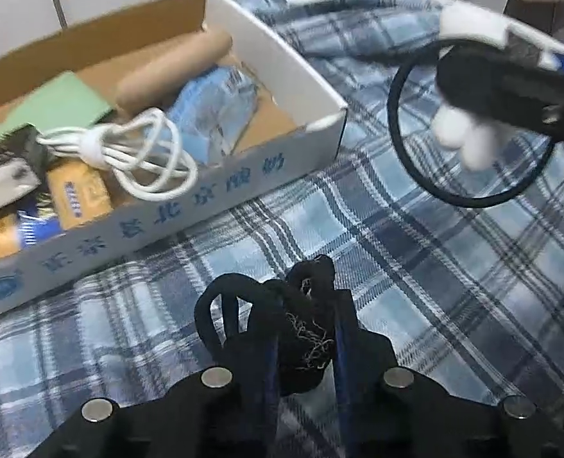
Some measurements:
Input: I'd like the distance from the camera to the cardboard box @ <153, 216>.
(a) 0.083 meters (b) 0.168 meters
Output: (b) 0.168 meters
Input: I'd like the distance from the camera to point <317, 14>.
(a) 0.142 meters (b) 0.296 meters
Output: (b) 0.296 meters
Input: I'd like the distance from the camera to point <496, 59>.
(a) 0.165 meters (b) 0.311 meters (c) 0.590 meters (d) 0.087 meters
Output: (d) 0.087 meters
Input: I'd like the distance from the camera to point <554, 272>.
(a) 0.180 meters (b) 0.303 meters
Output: (a) 0.180 meters
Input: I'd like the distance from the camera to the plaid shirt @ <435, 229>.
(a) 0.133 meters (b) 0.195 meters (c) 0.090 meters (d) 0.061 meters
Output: (b) 0.195 meters
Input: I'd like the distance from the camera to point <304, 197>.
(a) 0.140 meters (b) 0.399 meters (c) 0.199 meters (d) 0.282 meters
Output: (c) 0.199 meters
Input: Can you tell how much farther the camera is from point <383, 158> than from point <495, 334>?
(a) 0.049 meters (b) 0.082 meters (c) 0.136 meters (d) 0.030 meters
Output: (a) 0.049 meters
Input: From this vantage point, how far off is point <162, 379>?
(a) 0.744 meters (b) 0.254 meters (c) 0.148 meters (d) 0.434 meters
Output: (c) 0.148 meters
